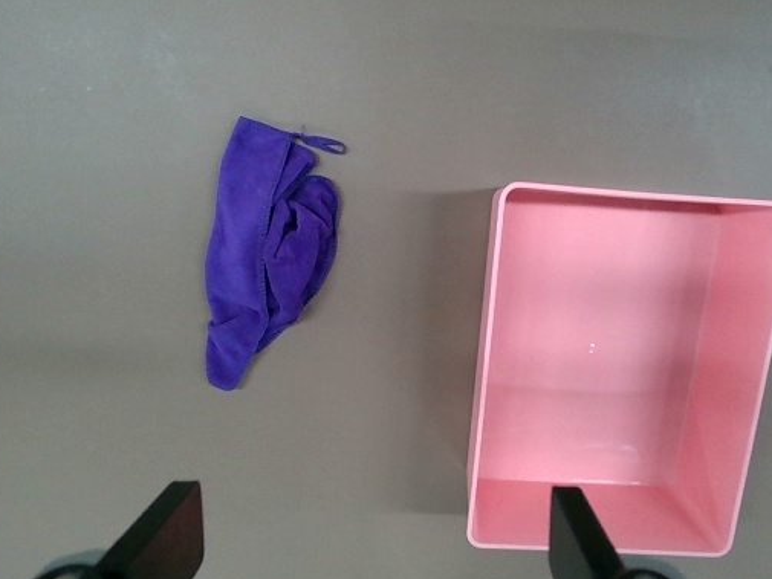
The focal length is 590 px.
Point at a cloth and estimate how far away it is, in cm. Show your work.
Pixel: (275, 217)
Edge pixels: (255, 354), (289, 134)
Apparent size = √((289 − 255)² + (354 − 134)²) = 223 px
Physical size ≈ 20.9 cm
Depth = focal length × physical size / apparent size = 590 × 20.9 / 223 = 55.3 cm
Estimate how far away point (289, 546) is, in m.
0.629
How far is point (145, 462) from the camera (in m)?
0.605
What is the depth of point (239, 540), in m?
0.627
